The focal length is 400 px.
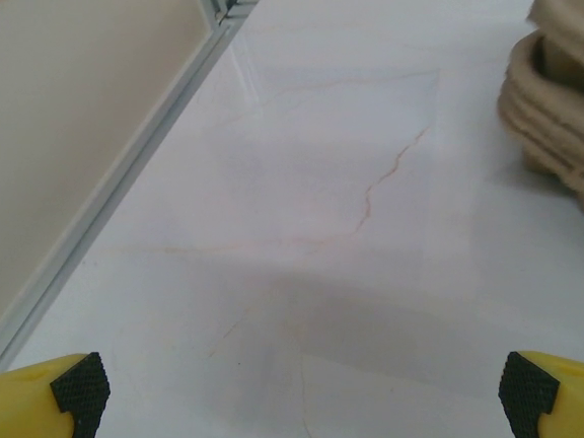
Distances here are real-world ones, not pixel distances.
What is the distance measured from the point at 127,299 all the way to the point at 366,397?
0.502 feet

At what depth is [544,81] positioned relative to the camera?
173 mm

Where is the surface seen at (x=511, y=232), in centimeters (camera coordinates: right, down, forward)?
(11.9, 0.7, 21.4)

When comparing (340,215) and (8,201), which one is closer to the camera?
(340,215)

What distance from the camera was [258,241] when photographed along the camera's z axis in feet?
0.816

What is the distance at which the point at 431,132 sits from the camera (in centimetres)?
27.1

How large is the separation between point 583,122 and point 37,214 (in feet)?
1.224

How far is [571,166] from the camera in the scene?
17.5 cm

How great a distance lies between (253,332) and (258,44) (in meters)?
0.292

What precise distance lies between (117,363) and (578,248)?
25.3 centimetres

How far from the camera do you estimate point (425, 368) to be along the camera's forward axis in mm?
184

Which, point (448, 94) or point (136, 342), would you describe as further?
point (448, 94)

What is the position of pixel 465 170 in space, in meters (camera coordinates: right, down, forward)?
(0.107, -0.030, 0.245)

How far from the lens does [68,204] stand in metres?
0.356

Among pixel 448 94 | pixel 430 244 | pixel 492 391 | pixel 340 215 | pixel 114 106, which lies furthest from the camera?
pixel 114 106

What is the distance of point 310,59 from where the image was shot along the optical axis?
0.355 m

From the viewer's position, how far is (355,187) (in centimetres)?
25.7

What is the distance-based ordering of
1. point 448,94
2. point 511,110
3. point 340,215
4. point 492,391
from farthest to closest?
point 448,94 > point 340,215 > point 511,110 > point 492,391

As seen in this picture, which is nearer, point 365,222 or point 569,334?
point 569,334

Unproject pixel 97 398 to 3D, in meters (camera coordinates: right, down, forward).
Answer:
(-0.045, 0.042, 0.092)

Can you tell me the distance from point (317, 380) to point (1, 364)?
8.27 inches

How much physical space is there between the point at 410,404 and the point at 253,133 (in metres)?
0.217

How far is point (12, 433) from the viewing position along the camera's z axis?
0.217 feet
